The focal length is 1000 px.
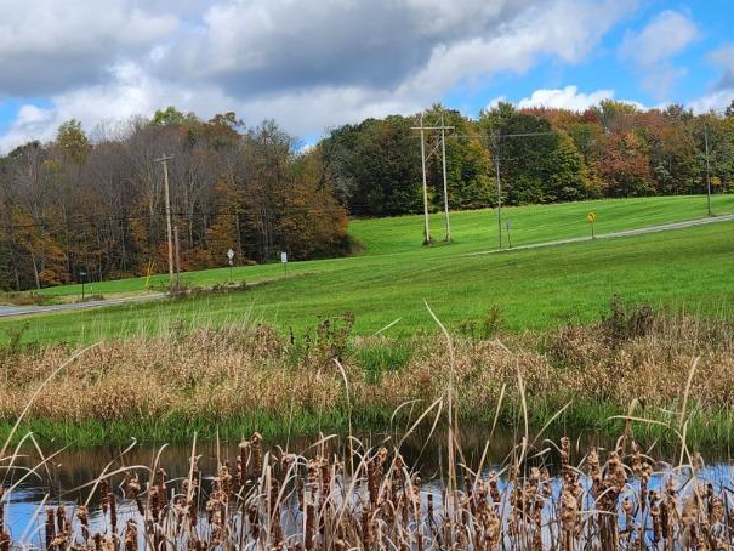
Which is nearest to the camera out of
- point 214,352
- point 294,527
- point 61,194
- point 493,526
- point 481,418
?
point 493,526

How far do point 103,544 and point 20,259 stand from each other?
250 feet

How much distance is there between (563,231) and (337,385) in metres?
53.0

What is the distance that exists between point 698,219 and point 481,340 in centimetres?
5138

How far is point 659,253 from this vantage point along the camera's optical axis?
38827 millimetres

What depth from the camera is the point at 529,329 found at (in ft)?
64.7

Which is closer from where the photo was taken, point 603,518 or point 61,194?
point 603,518

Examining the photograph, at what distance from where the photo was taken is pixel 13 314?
39801mm

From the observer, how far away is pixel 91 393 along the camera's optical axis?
1564 centimetres

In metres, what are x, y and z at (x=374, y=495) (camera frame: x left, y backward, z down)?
(-0.04, -4.47, 0.98)

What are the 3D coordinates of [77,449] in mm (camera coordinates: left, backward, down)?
(4162, -14722, 2523)

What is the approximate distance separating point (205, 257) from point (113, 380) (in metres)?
64.2

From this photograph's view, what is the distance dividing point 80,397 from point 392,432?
18.0 ft

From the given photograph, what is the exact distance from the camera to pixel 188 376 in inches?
638

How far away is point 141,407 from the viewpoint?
50.1 ft

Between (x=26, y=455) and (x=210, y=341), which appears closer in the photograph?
(x=26, y=455)

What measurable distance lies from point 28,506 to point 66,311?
97.6ft

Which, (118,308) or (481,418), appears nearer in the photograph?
(481,418)

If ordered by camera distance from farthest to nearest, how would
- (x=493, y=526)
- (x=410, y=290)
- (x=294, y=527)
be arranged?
1. (x=410, y=290)
2. (x=294, y=527)
3. (x=493, y=526)

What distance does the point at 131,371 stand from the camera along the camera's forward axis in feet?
53.6

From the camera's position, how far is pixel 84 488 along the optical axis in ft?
40.3

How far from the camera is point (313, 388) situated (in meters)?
15.2

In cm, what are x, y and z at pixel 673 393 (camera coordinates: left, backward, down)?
(-373, -1200, 144)
